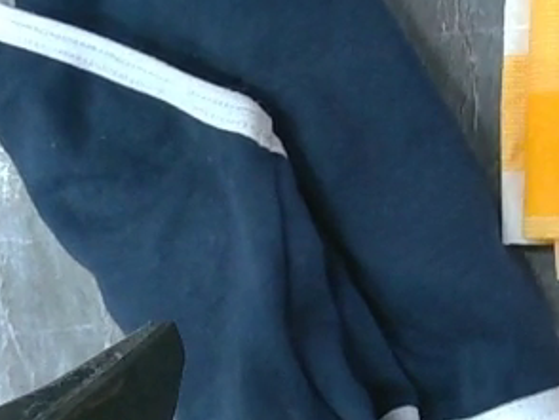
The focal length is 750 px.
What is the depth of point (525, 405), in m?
0.157
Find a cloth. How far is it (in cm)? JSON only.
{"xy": [215, 114], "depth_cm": 16.5}
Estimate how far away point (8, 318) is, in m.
0.210
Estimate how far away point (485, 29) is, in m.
0.169
